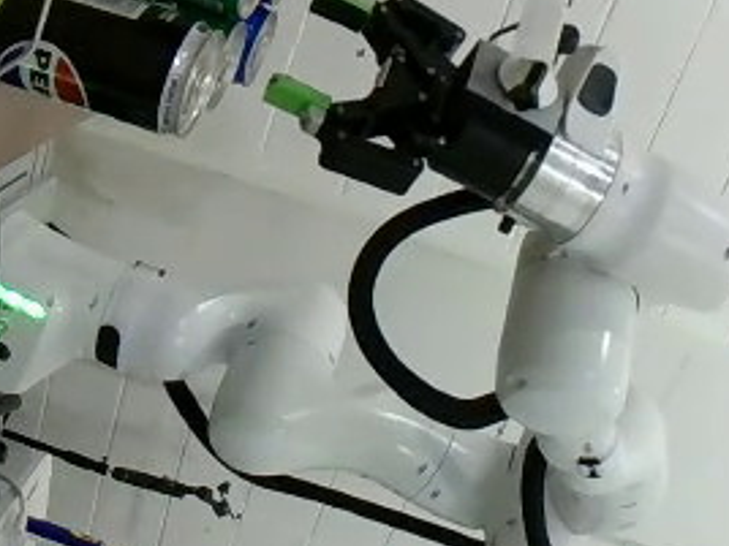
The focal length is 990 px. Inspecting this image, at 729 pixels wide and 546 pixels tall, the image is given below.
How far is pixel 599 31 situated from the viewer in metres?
2.012

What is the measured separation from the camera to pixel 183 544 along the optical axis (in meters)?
2.493

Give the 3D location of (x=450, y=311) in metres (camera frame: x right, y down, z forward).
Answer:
(0.192, 0.084, 2.219)

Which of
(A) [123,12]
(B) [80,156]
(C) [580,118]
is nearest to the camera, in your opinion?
(A) [123,12]

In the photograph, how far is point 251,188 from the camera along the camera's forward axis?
7.078 ft

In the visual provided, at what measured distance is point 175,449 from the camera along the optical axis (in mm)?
2336

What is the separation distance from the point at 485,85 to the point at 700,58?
5.248 ft

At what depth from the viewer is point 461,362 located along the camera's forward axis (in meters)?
2.251

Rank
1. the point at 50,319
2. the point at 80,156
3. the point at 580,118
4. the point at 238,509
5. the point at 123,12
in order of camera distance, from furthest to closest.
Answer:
the point at 238,509, the point at 80,156, the point at 50,319, the point at 580,118, the point at 123,12

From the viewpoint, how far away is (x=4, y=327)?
3.225 ft

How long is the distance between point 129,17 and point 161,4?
76 millimetres

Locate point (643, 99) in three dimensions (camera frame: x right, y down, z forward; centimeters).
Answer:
(59.0, -38.7, 204.8)

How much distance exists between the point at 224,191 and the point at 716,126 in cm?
108.6

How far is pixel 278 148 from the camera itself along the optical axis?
2.121m

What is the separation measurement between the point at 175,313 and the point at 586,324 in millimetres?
505

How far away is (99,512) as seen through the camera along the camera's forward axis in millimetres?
2493

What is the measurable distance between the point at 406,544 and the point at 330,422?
1.585m

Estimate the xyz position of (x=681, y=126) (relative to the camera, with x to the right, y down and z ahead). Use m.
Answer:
(0.680, -0.334, 2.060)

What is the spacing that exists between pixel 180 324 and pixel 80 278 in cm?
11.9

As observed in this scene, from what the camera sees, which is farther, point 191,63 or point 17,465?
point 17,465

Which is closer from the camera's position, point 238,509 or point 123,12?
point 123,12

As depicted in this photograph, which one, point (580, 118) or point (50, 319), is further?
point (50, 319)

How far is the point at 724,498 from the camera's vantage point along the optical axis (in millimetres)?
2312
